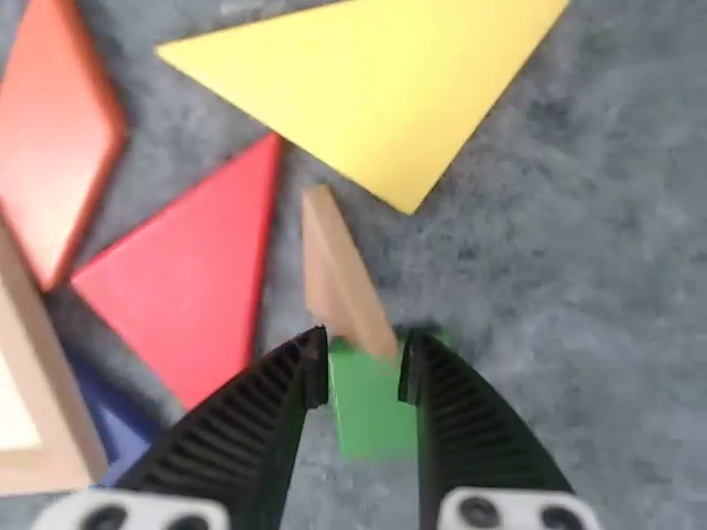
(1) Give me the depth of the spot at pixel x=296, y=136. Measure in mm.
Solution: I'd estimate 118 mm.
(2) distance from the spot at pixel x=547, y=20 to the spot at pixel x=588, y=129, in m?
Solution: 0.029 m or so.
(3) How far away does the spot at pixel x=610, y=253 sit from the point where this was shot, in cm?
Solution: 13.2 cm, roughly.
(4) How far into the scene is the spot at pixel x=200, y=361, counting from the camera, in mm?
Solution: I'd estimate 141 mm.
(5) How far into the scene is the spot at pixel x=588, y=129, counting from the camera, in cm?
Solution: 12.1 cm or so.
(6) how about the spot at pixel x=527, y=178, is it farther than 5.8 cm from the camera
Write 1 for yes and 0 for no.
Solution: 1
